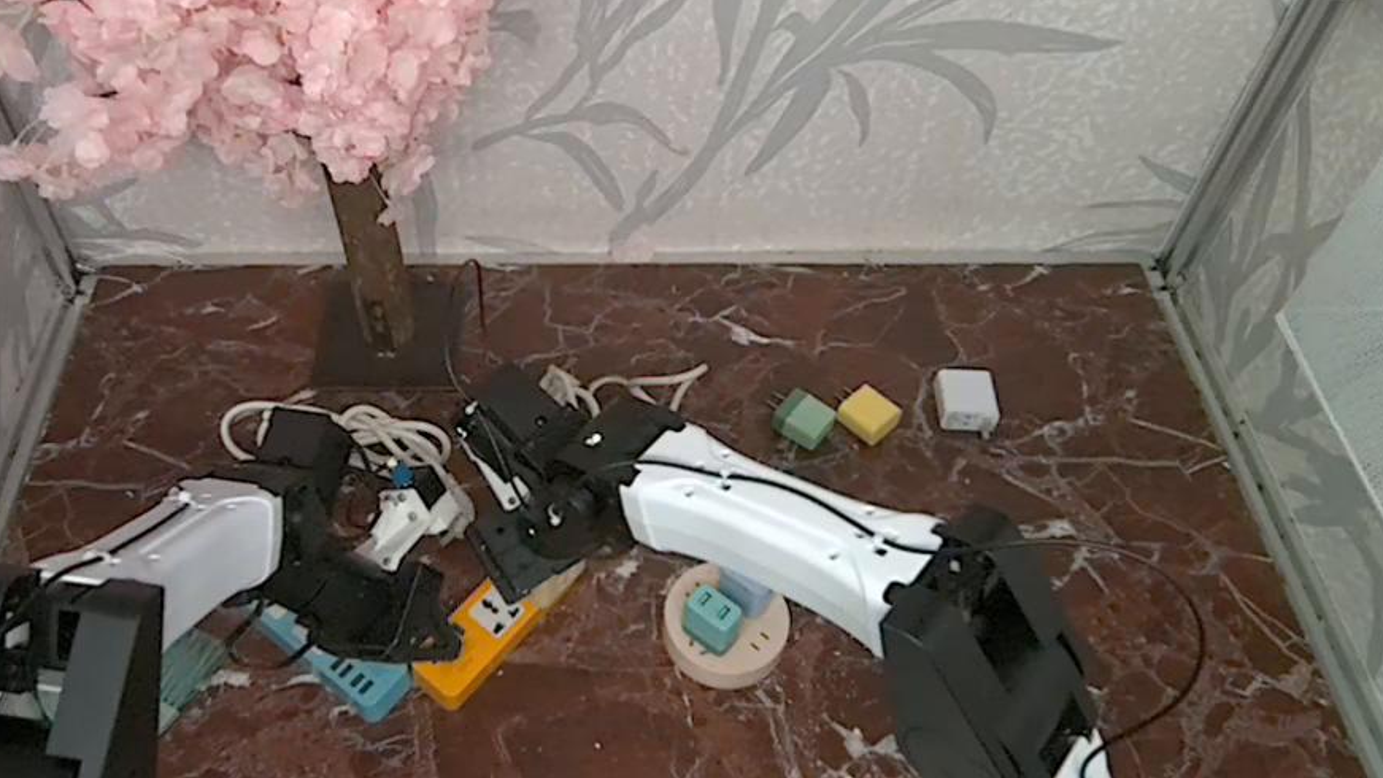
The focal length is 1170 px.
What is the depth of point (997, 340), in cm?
116.3
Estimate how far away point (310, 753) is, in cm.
89.7
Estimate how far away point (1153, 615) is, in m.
0.973
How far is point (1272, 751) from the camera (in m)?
0.903
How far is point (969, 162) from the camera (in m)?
1.189
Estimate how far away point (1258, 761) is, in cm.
89.4
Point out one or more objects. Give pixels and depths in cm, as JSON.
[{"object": "yellow charger plug", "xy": [864, 410], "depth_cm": 109.3}, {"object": "white charger plug", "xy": [964, 402], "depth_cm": 109.3}, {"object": "round pink power socket", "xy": [716, 642], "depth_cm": 90.6}, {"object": "teal charger plug", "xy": [710, 618], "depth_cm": 89.3}]
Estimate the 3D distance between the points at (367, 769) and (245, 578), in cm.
29.5
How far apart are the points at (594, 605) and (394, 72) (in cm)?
46.3
